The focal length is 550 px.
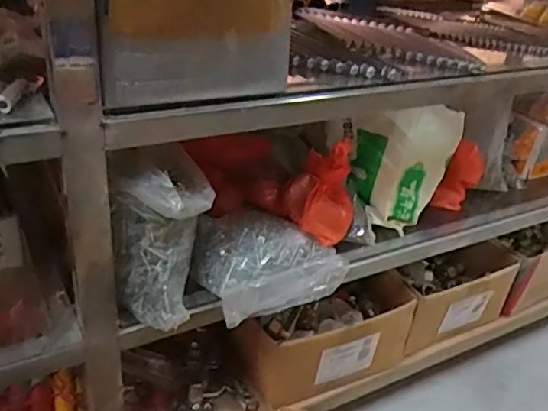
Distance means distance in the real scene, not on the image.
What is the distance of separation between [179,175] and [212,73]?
117 mm

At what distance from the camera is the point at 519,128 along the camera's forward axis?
32.45 inches

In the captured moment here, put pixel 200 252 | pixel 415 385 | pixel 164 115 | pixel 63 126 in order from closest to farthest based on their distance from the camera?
1. pixel 63 126
2. pixel 164 115
3. pixel 200 252
4. pixel 415 385

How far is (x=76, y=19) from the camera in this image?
345mm

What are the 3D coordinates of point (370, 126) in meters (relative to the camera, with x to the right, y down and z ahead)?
(0.118, -0.097, 0.679)

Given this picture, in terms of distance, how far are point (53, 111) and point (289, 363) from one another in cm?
43.4

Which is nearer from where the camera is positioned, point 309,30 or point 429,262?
point 309,30

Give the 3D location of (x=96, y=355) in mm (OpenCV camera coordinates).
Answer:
(-163, 138, 510)

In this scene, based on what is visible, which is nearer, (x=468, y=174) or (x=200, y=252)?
(x=200, y=252)

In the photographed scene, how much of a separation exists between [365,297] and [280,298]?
1.005ft

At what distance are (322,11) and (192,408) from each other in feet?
1.729

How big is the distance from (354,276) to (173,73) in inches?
12.84

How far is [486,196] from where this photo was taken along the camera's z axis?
801 mm

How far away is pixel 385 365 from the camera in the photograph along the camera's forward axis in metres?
0.797

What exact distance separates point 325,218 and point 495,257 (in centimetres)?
42.6

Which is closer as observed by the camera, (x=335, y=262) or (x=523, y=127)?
(x=335, y=262)

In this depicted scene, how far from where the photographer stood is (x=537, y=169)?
835mm

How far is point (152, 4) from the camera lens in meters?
0.367

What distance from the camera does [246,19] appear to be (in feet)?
1.318

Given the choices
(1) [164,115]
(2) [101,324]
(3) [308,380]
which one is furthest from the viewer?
(3) [308,380]

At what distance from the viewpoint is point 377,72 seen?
20.55 inches

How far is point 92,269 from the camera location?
0.458 meters

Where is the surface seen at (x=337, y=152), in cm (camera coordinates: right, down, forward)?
(7.2, -6.0, 62.8)
